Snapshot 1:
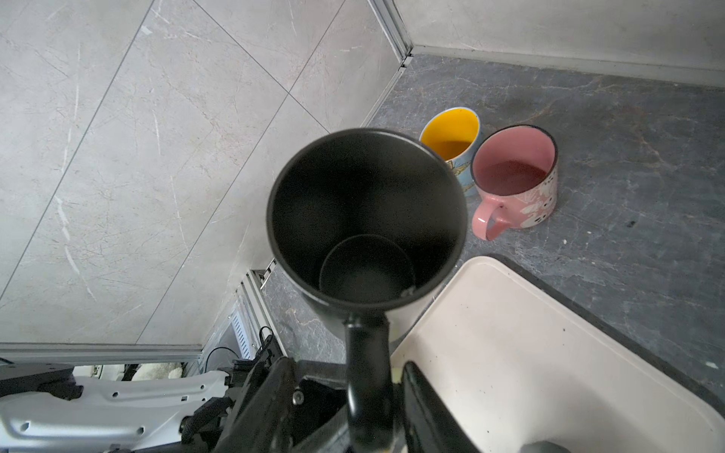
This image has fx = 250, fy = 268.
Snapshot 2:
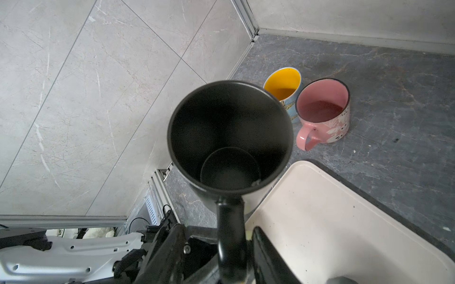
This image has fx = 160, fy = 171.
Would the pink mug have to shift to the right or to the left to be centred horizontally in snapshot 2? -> left
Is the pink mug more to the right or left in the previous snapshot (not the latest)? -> right
